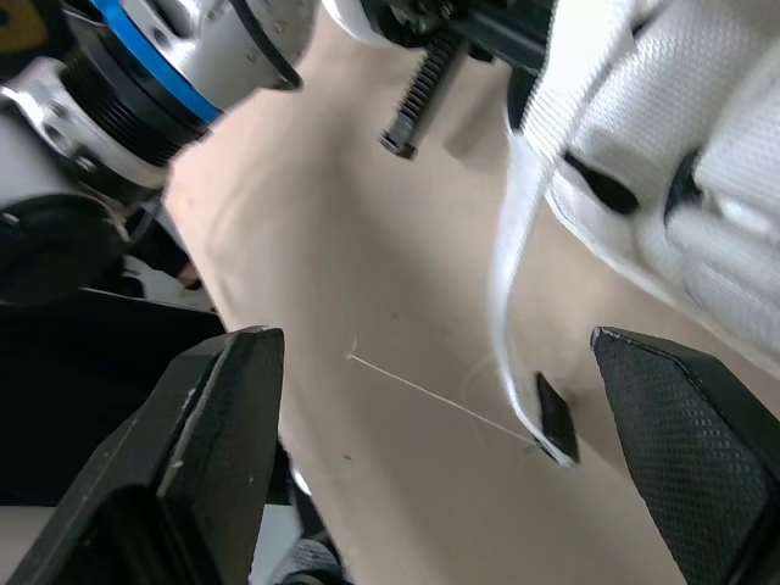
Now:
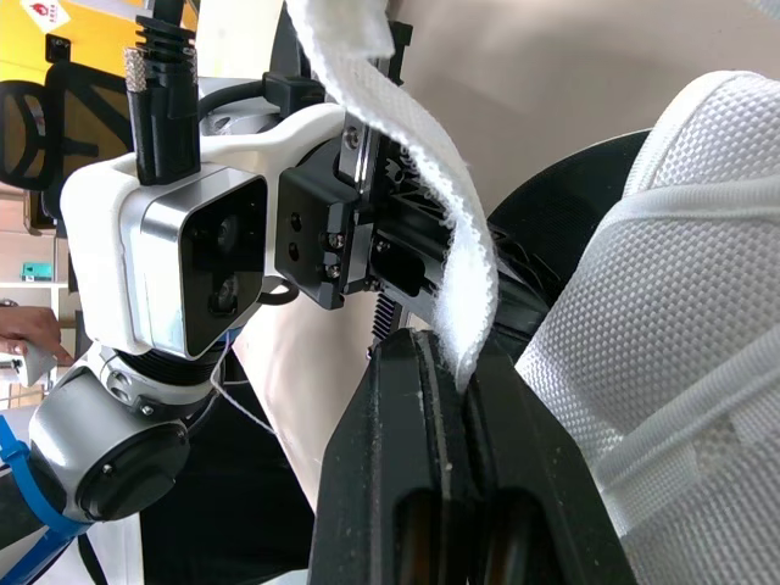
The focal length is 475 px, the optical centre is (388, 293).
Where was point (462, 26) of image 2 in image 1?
out of view
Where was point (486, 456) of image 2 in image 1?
on the gripper
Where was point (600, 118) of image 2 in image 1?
out of view
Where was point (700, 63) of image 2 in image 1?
out of view
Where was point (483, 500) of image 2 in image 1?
on the gripper
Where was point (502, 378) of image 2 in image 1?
on the gripper
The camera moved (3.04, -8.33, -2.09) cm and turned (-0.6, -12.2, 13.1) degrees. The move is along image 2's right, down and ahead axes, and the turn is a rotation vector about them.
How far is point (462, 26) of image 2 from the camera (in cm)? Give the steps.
Same point in image 1: out of view, so can't triangulate
Estimated depth ≈ 18.0 cm
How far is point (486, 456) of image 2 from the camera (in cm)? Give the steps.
Same point in image 1: it moves with the camera, so can't triangulate
Estimated depth ≈ 6.0 cm
